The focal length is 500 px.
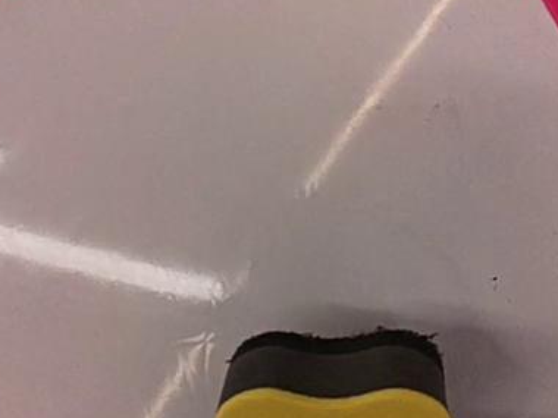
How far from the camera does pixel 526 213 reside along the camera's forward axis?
0.109m

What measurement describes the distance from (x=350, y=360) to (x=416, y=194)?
4.8 cm

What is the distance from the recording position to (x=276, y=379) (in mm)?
73

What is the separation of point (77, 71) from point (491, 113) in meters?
0.101

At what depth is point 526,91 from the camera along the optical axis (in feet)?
0.358

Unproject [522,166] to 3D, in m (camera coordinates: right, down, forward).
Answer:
(0.057, -0.010, 0.109)

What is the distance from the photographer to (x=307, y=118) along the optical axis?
0.112m

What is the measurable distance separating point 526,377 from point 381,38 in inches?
3.53

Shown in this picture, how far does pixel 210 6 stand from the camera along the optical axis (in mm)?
113

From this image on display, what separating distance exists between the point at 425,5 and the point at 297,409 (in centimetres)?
9.5

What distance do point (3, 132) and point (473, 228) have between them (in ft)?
0.389

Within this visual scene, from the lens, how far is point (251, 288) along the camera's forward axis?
112 millimetres

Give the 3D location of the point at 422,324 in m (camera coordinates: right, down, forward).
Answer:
(0.033, 0.027, 0.109)

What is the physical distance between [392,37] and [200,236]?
6.4cm

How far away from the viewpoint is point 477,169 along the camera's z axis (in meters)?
0.109

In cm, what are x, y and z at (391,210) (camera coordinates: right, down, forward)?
(2.5, 0.0, 11.0)

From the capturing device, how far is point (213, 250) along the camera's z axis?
0.369 feet

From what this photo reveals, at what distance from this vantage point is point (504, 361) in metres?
0.108
